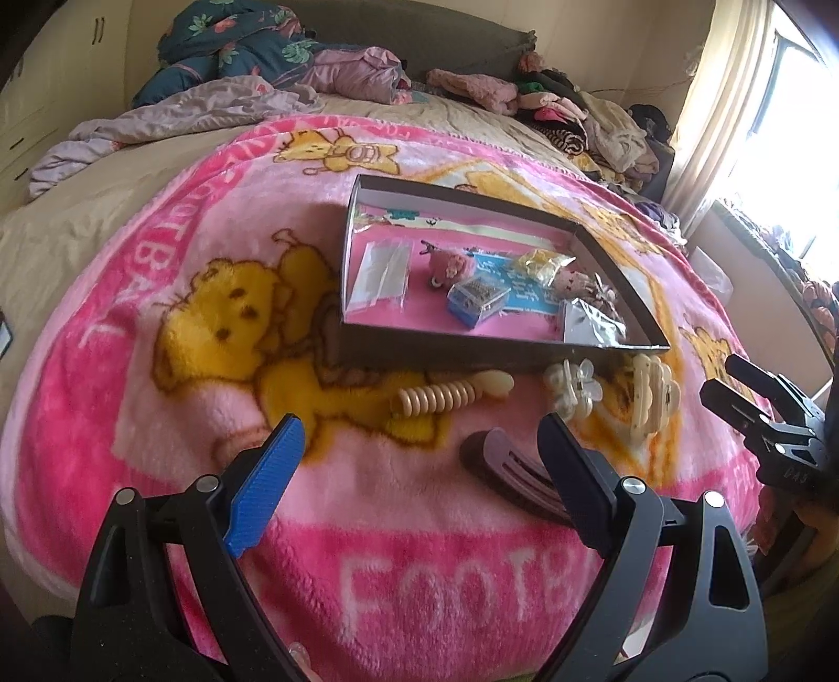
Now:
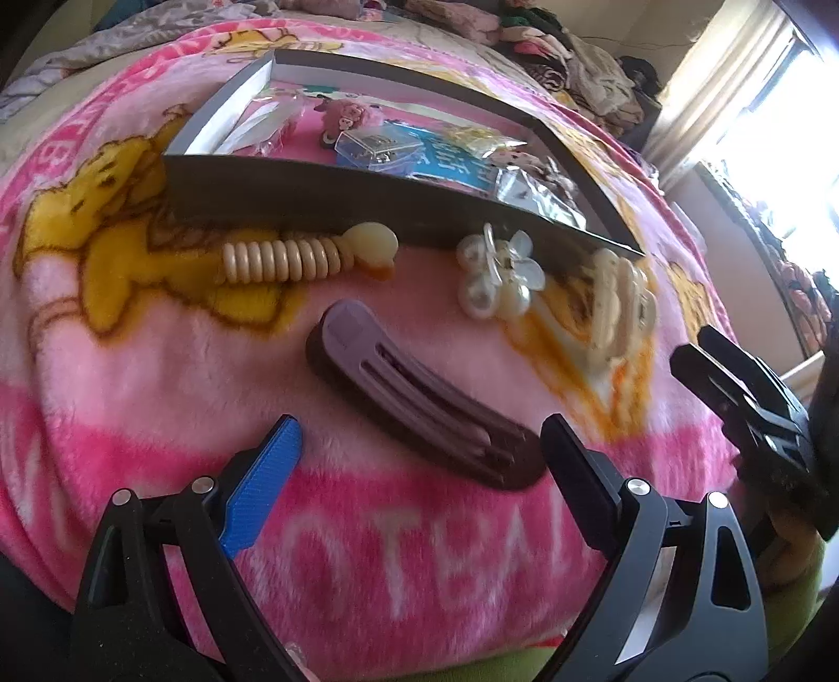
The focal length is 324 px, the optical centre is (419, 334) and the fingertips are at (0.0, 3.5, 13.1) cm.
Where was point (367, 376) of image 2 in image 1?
[505, 472]
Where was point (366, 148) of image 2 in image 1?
[474, 300]
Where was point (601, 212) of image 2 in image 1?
[637, 314]
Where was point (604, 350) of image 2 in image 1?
[642, 429]
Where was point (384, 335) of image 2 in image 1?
[512, 445]
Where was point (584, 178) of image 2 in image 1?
[622, 283]
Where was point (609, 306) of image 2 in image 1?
[644, 396]
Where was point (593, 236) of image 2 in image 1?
[632, 348]
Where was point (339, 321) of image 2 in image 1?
[490, 443]
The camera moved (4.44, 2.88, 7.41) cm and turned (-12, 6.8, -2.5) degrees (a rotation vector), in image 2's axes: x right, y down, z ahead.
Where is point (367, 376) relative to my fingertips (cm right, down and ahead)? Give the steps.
Same point in image 1: (505, 472)
Lens distortion: too large to triangulate
Depth by eye ≈ 11.5 cm
Right of the camera = (x − centre x) × depth ÷ focal length = (367 − 419) × 11.5 ÷ 324 = -1.8 cm
Down from the camera = (y − centre y) × depth ÷ focal length = (376 − 334) × 11.5 ÷ 324 = 1.5 cm
Offset = (right, down, depth) − fingertips = (-1.8, 1.5, 11.5) − (0.0, 3.5, 13.1) = (-1.8, -2.0, -1.6) cm
Would the fingertips close on that exact spot? no
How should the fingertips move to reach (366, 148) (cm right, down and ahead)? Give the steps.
Same point in image 1: (474, 300)
Lens distortion: too large to triangulate
Depth by eye ≈ 15.3 cm
Right of the camera ≈ -2.8 cm
Down from the camera ≈ -10.1 cm
Offset = (right, down, depth) − fingertips = (-2.8, -10.1, 15.3) − (0.0, 3.5, 13.1) = (-2.8, -13.6, 2.2) cm
Would the fingertips close on that exact spot? no
